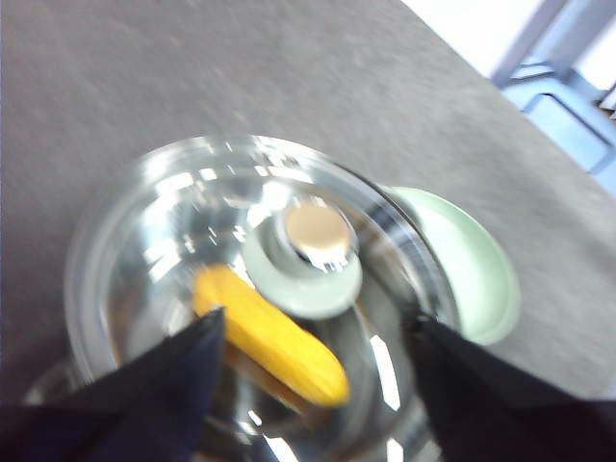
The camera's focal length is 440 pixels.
distance from fingertips to the corn?

About 99 mm.

